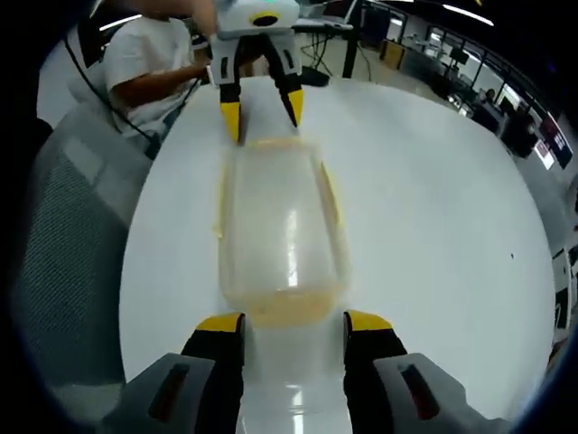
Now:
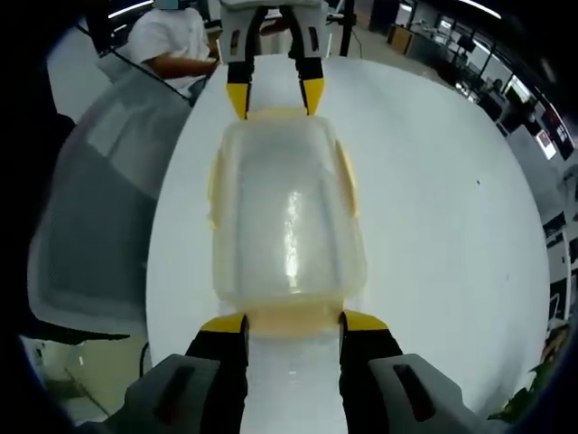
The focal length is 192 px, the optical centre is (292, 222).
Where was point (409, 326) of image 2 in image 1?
out of view
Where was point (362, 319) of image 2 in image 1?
on the gripper
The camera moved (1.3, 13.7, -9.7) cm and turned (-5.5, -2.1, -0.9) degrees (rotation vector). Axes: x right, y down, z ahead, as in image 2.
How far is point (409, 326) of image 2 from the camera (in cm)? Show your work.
In image 1: out of view, so can't triangulate
Depth ≈ 17.1 cm
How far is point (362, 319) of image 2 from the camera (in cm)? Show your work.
In image 1: it moves with the camera, so can't triangulate
Depth ≈ 9.3 cm
